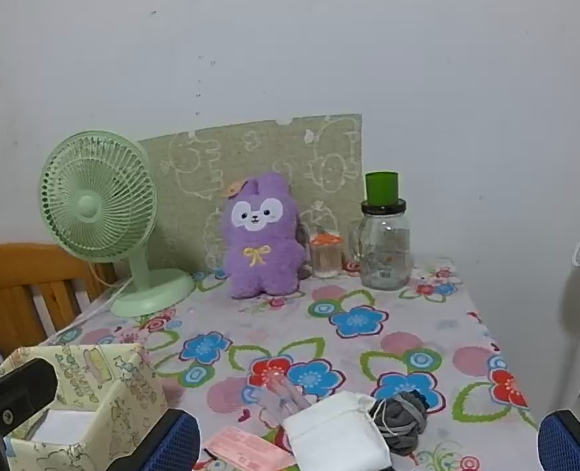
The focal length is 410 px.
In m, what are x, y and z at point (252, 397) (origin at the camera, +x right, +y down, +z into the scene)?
(-0.047, 0.178, 0.431)

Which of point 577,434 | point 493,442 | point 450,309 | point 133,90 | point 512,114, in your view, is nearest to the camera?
point 577,434

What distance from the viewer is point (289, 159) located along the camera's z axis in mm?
754

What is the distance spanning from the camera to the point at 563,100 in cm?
63.2

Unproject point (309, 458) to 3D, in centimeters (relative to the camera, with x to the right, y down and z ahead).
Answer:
(1.0, 17.2, 28.4)

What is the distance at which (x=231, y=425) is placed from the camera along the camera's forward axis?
0.392 meters

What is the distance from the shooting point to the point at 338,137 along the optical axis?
0.730m

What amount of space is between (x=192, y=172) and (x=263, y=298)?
293mm

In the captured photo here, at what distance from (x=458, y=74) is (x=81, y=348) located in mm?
719

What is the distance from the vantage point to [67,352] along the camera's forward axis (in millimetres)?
396

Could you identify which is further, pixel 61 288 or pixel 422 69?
pixel 61 288

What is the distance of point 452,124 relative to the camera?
2.261ft

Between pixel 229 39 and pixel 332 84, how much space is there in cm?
21.4

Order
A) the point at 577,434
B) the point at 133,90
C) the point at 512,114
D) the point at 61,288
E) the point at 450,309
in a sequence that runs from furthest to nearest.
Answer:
the point at 61,288 → the point at 133,90 → the point at 512,114 → the point at 450,309 → the point at 577,434

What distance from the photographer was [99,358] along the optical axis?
392mm

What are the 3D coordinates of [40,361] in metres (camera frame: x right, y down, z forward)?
(-0.105, 0.045, 0.139)

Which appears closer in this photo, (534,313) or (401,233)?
(401,233)

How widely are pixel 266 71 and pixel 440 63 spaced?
312mm

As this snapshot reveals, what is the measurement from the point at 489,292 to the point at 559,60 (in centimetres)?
50.9

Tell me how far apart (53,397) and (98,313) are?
625 millimetres

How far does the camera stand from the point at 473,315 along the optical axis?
1.740 feet

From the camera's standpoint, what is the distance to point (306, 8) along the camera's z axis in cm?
66.4

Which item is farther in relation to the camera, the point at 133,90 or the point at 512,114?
the point at 133,90
